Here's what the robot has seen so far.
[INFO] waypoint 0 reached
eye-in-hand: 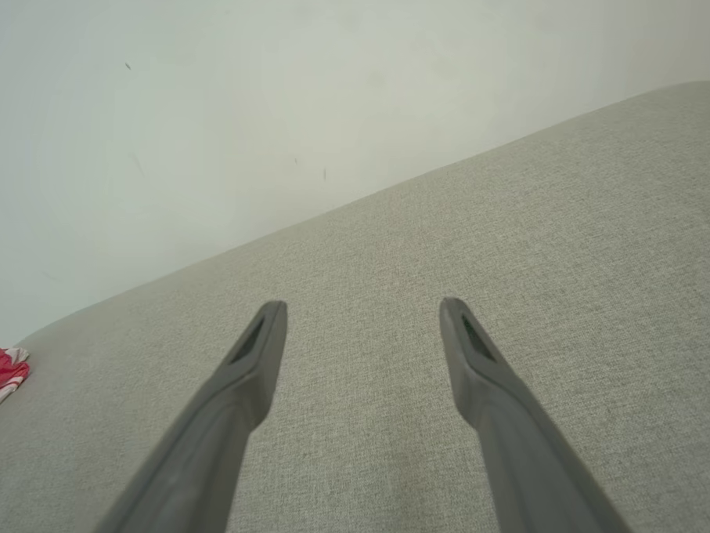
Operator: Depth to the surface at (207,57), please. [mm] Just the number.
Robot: 558
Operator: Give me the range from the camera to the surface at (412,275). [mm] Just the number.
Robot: 277
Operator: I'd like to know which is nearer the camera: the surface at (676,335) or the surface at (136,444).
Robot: surface at (676,335)
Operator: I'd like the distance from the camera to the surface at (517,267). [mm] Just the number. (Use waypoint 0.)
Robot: 240
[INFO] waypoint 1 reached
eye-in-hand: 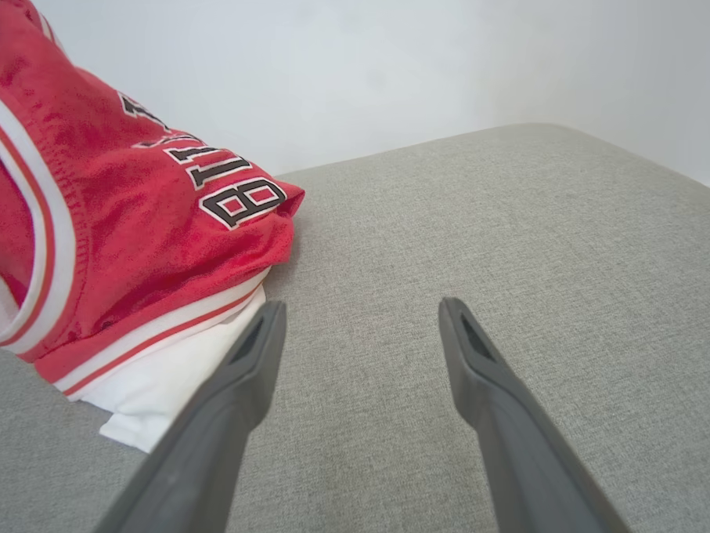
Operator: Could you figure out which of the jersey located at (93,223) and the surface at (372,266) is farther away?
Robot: surface at (372,266)
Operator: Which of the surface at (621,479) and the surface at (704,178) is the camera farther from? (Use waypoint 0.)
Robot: surface at (704,178)
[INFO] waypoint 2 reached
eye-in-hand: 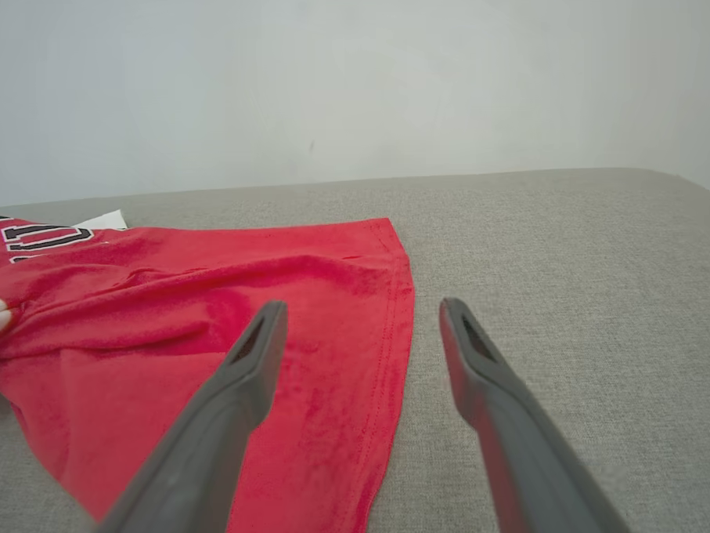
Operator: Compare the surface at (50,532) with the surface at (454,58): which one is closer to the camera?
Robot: surface at (50,532)
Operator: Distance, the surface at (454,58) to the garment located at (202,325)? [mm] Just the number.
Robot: 510
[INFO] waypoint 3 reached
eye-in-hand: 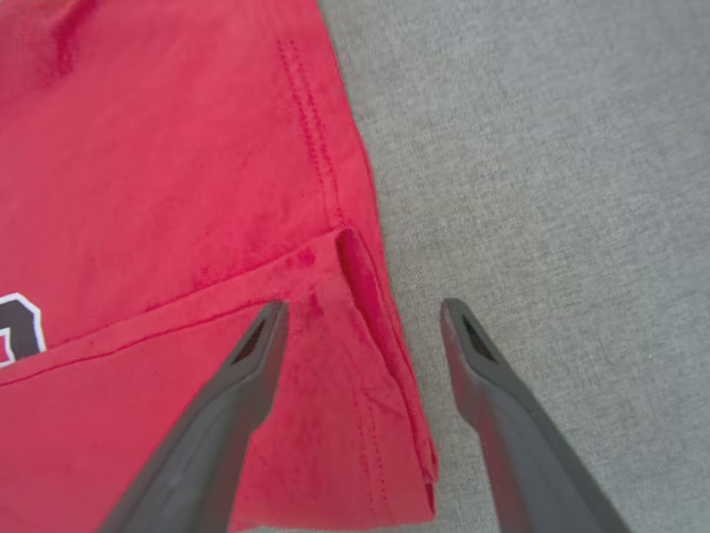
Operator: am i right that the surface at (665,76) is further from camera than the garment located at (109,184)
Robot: No.
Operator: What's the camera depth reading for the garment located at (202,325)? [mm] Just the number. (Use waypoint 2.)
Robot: 225
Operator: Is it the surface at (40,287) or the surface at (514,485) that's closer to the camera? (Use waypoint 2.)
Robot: surface at (514,485)
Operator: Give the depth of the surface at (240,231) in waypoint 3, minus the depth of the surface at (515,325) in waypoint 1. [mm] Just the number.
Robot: -48
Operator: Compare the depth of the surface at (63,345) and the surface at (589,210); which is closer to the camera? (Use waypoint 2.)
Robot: surface at (63,345)
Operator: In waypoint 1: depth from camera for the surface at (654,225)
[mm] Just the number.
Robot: 250
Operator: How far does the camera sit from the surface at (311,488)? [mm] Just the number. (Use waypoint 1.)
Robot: 158
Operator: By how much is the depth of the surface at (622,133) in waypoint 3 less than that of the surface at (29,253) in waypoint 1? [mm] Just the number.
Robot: 49
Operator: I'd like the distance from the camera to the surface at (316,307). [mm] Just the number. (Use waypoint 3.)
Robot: 140
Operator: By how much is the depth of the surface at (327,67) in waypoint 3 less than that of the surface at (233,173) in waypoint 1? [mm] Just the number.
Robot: 98
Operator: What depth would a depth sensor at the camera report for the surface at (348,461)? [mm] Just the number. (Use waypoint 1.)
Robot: 164
